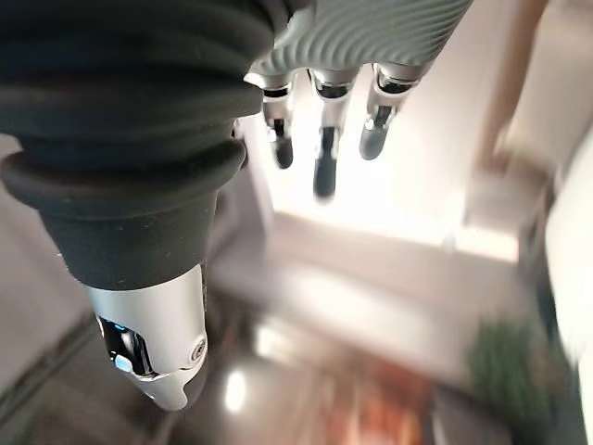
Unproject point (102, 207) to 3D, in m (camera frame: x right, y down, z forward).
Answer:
(-0.034, -0.006, 0.055)

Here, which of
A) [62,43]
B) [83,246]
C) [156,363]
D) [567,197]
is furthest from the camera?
[567,197]

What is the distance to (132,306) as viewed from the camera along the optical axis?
0.078m

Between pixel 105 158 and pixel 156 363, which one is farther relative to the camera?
pixel 156 363

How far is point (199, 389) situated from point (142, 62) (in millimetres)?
100

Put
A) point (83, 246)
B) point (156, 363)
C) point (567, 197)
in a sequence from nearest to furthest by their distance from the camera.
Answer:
1. point (83, 246)
2. point (156, 363)
3. point (567, 197)

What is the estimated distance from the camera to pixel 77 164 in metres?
0.054

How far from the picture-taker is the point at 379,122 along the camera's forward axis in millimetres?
150

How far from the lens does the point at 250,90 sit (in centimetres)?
6.4

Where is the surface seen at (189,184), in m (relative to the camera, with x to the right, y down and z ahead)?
(-0.020, -0.011, 0.062)

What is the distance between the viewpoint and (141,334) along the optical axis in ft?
0.275

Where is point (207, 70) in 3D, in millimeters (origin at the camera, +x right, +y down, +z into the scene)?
(-14, -30, 53)

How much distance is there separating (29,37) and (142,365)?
8.3 centimetres

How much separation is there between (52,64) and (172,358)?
3.09 inches

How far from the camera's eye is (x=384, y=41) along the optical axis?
73 mm

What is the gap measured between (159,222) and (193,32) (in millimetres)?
38

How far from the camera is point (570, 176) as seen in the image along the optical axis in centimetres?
109.8

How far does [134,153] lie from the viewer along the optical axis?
5.4cm

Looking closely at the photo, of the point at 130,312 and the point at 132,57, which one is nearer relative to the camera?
the point at 132,57

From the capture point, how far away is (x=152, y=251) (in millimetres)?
70

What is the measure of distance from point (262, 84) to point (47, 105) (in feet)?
0.229
